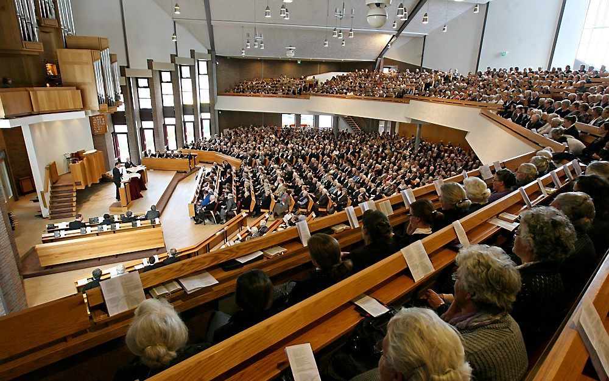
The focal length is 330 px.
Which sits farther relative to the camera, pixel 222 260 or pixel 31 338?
pixel 222 260

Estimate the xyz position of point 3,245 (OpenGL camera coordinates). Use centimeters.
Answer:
(-499, -92, -539)

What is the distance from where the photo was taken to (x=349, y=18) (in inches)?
645

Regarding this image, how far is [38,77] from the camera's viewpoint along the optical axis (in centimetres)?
999

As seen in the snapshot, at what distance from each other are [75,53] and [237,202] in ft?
22.9

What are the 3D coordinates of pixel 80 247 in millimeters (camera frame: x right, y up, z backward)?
(-4792, -1222, -6953)

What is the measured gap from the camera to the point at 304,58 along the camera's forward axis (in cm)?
2047

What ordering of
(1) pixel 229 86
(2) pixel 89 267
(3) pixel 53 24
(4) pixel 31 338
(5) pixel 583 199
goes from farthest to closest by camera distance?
(1) pixel 229 86
(3) pixel 53 24
(2) pixel 89 267
(5) pixel 583 199
(4) pixel 31 338

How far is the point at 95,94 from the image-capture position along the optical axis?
10.5 metres

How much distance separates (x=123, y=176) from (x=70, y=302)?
10875 millimetres

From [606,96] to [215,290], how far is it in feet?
27.5

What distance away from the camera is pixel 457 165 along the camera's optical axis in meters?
9.51

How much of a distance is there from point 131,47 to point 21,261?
37.8 ft

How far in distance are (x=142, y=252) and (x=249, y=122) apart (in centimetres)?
1716

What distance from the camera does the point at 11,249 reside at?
18.9ft

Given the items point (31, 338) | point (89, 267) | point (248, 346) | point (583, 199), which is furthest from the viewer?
point (89, 267)

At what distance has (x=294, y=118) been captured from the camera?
24938mm

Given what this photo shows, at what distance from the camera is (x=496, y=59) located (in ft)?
55.1

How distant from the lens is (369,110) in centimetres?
1447

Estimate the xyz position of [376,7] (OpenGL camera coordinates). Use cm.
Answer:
(131, 333, -591)

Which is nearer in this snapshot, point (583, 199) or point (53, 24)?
point (583, 199)

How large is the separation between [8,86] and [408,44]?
19413mm

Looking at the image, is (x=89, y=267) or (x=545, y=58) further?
(x=545, y=58)
